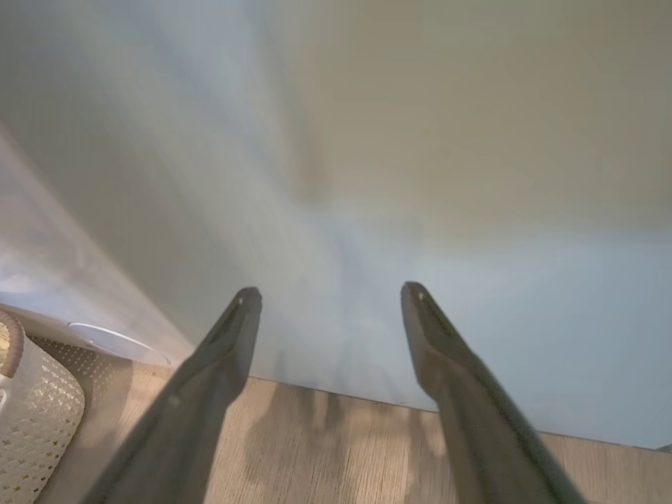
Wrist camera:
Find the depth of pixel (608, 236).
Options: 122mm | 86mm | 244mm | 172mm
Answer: 122mm
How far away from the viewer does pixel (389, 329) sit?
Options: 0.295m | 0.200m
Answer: 0.200m
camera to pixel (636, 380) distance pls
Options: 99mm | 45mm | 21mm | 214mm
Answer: 214mm
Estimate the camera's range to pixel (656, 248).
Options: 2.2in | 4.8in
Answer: 4.8in
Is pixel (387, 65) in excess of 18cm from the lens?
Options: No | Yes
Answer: No
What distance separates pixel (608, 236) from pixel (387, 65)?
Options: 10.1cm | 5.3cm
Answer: 10.1cm
